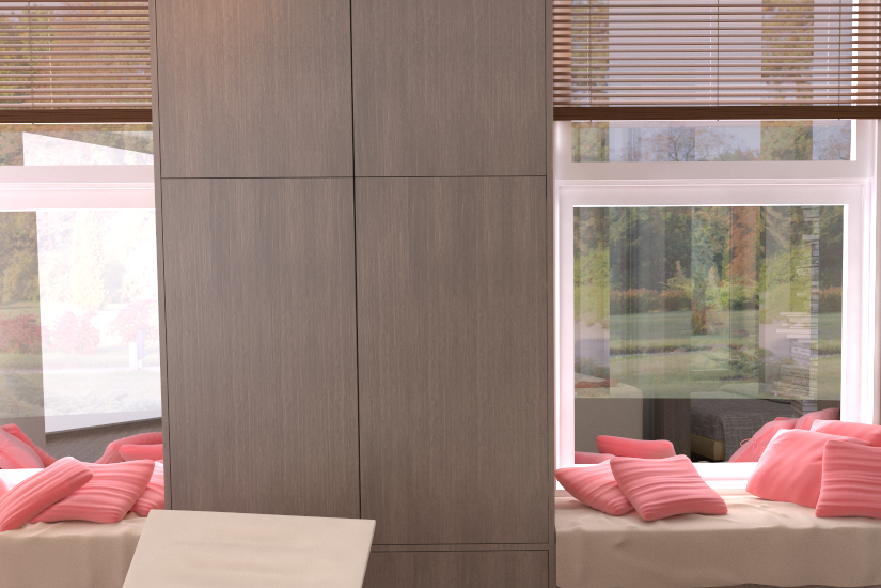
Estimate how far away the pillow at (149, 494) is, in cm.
389.3
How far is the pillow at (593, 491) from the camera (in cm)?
386.4
